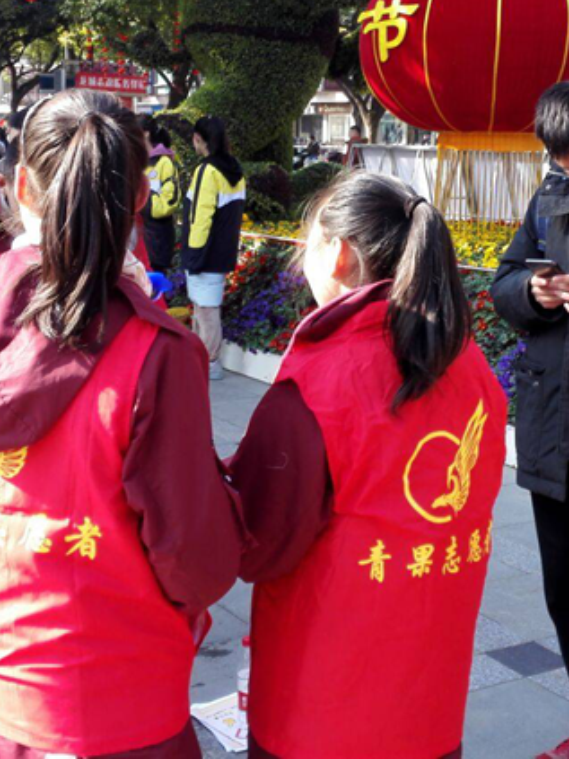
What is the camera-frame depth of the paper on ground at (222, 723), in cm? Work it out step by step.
Edge pixels: (235, 692), (235, 753)
Physical size across the line of sight ~ 16.1 cm
Apparent size = 753 - 692 = 61 px
Focal length ~ 1110 px
Depth = focal length * physical size / apparent size = 1110 * 16.1 / 61 = 293.0 cm
